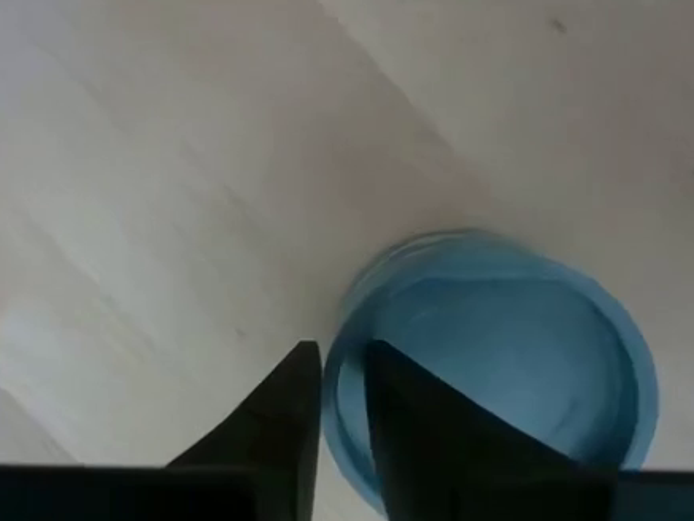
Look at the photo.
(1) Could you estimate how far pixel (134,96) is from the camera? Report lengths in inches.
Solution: 4.9in
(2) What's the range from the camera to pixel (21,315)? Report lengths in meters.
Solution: 0.136m
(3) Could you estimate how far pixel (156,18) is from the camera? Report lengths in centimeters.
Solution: 12.0cm
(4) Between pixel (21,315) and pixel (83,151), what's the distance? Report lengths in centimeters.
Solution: 5.1cm
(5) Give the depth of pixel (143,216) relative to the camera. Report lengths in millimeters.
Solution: 129mm
